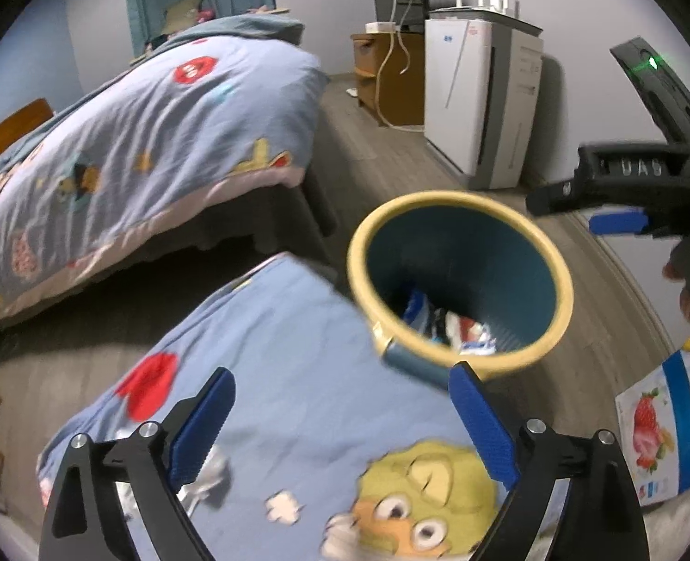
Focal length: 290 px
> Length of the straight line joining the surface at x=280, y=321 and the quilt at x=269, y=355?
0.038 m.
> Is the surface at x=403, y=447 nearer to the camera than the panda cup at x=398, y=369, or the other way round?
There isn't a panda cup in this view.
